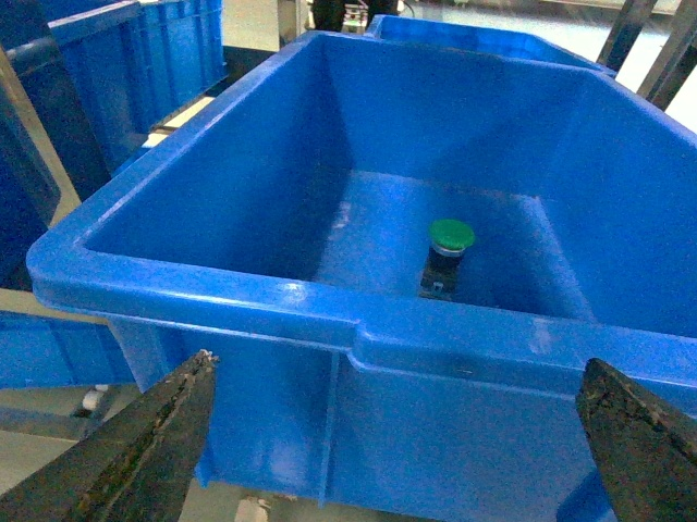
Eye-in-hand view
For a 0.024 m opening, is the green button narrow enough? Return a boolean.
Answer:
False
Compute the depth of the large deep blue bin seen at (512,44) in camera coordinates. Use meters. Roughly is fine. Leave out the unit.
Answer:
0.89
